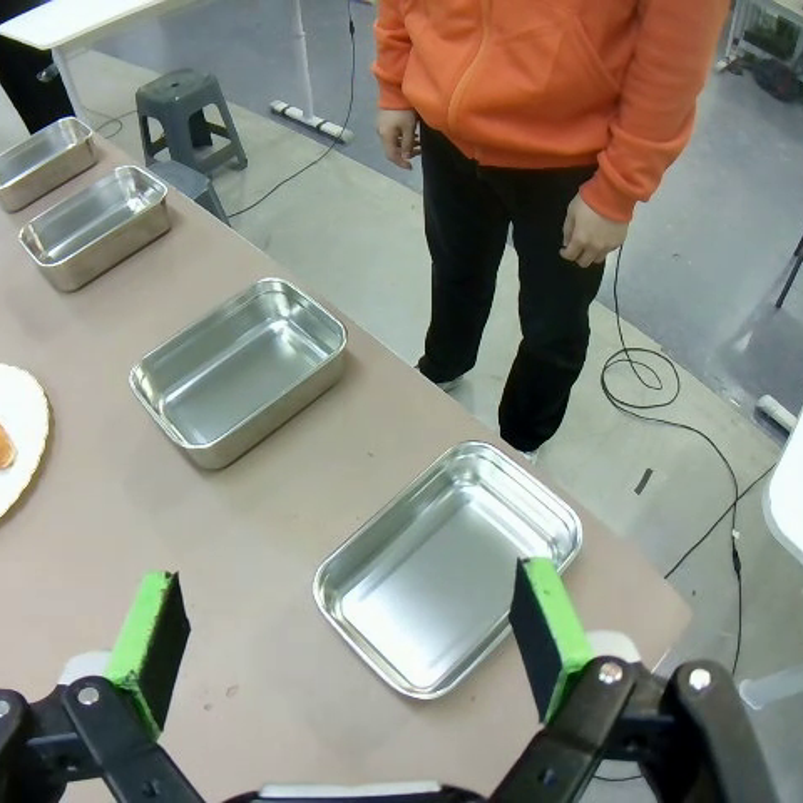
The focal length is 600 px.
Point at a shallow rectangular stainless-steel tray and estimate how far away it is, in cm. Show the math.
Location: (419, 589)
Edge pixels: (360, 654), (535, 479)
Span in the image = sqrt((535 - 360)^2 + (654 - 479)^2) = 247 px
Physical span: about 18.4 cm
Depth = focal length * physical span / span in the image = 600 * 18.4 / 247 = 44.7 cm
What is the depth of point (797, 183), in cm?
193.2
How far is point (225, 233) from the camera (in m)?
0.718
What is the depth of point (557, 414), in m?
1.313
